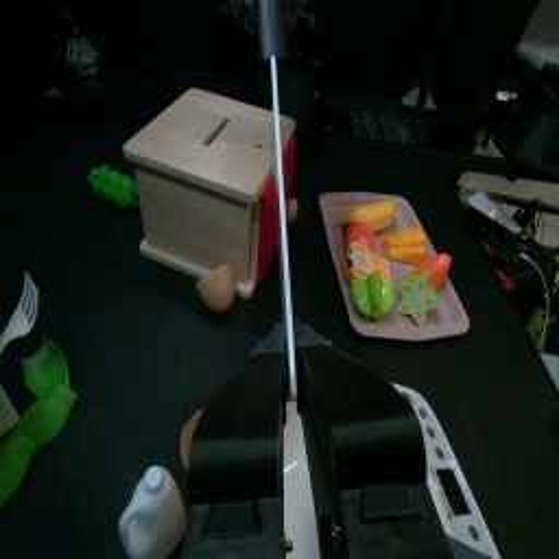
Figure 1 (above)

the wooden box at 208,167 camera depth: 34.3 cm.
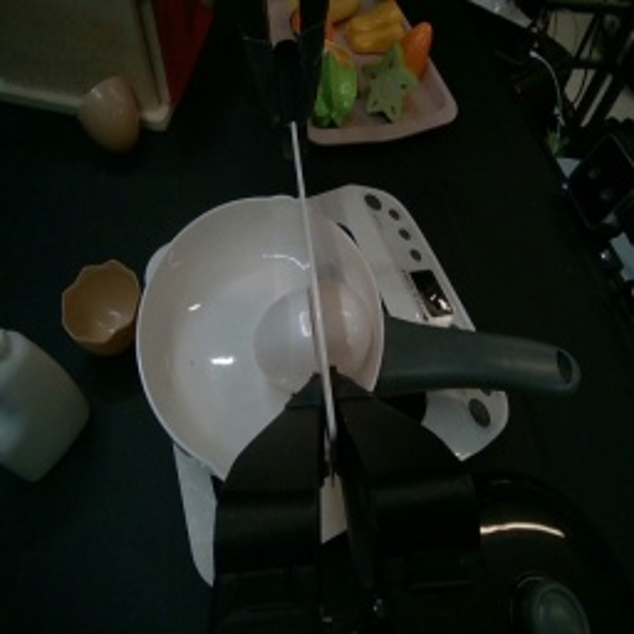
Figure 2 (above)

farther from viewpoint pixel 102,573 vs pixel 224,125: Pixel 224,125.
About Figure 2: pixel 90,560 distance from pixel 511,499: 21.9 cm.
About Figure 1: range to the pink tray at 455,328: 40.7 cm.
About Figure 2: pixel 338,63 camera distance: 33.0 cm.
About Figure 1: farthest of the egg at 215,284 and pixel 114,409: The egg at 215,284.
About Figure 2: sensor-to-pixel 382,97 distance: 35.3 cm.
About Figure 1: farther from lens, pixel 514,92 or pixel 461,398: Pixel 514,92.
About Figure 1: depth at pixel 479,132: 79.9 cm.
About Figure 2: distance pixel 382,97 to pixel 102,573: 33.8 cm.
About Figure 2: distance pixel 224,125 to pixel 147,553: 26.1 cm.
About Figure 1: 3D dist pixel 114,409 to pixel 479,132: 86.4 cm.
